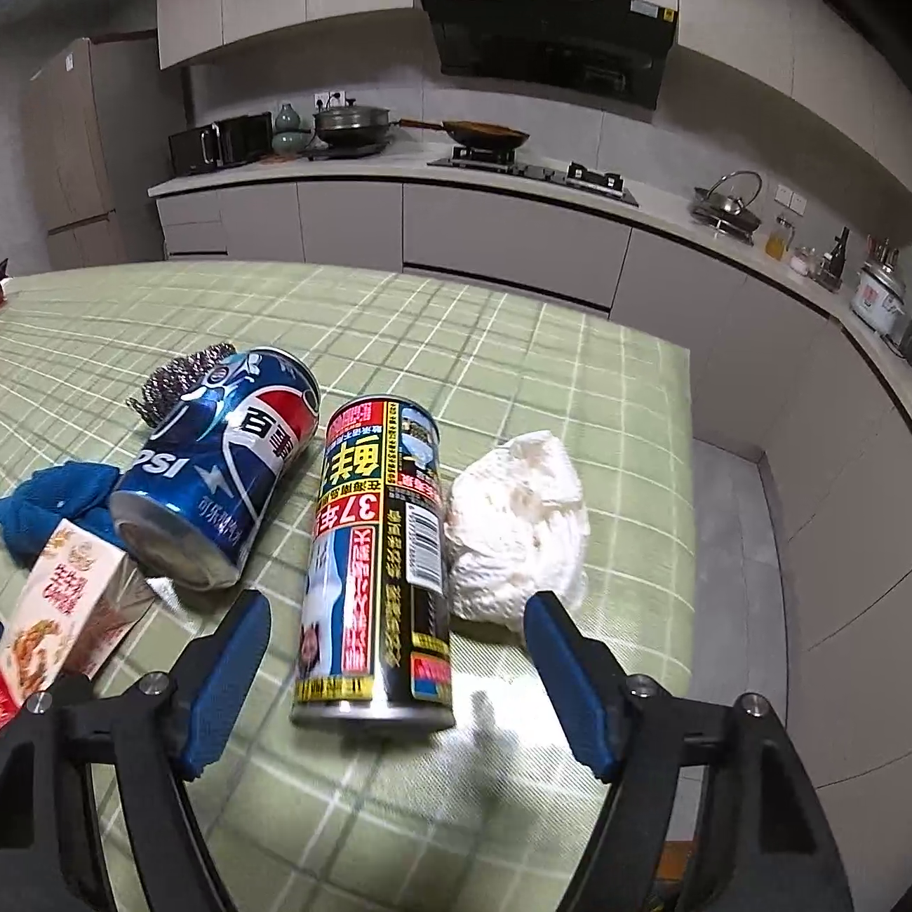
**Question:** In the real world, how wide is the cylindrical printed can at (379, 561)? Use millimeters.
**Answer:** Roughly 46 mm.

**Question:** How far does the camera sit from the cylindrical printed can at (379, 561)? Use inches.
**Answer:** Roughly 5.2 in from the viewpoint.

